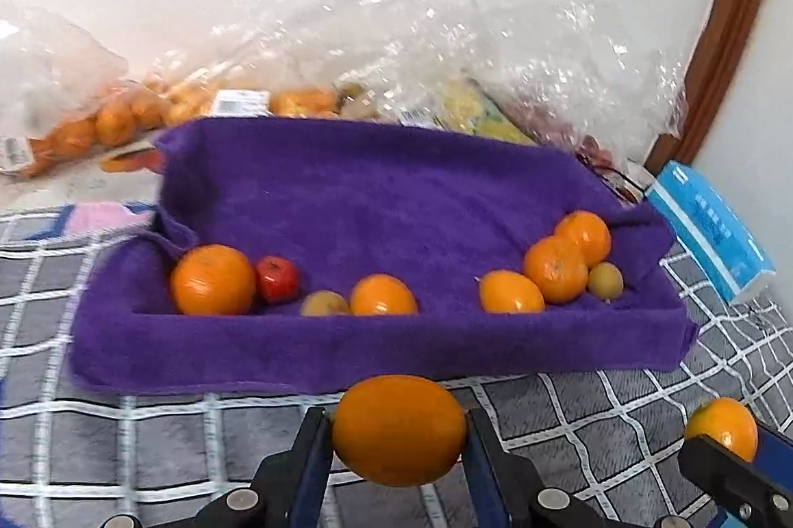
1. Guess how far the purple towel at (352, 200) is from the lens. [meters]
0.286 m from the camera.
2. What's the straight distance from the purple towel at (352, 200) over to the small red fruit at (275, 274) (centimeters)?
My estimate is 10.7 cm.
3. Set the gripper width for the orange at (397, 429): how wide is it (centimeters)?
It measures about 3.5 cm.
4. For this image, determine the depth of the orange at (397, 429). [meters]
Close to 0.103 m.
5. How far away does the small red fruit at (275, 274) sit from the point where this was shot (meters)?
About 0.202 m from the camera.
